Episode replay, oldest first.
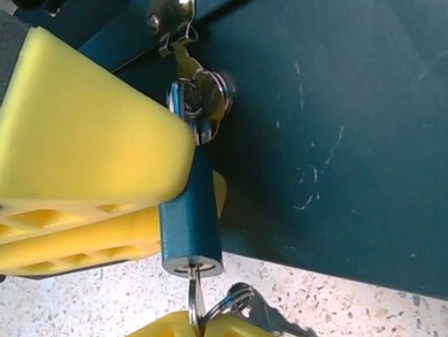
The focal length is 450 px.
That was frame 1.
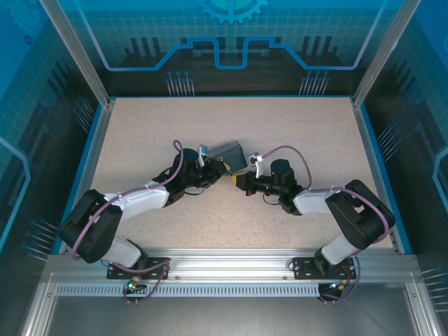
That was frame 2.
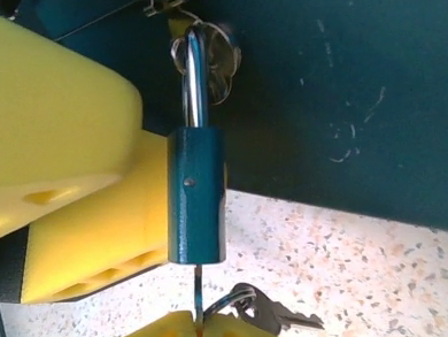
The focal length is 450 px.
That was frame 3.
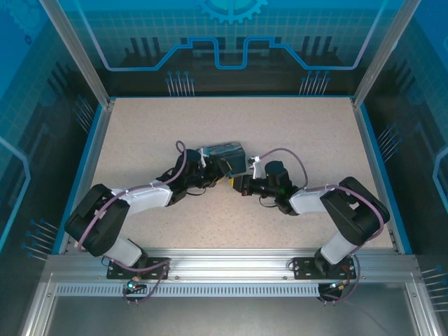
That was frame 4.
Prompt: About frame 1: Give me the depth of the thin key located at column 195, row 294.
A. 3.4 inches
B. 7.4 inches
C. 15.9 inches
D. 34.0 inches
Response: A

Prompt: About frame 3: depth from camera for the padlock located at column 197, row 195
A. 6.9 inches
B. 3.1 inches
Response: B

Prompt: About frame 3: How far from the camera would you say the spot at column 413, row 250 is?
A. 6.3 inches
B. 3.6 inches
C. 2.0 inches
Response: A

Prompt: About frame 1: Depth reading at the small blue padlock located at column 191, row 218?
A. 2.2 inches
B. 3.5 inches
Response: B

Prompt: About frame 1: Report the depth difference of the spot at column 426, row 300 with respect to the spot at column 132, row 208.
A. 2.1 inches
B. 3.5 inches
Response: B

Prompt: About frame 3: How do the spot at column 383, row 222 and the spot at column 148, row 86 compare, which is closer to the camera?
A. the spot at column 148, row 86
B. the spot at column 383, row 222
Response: A

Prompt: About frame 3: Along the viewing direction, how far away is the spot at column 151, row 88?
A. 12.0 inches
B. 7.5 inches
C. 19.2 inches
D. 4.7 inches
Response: D

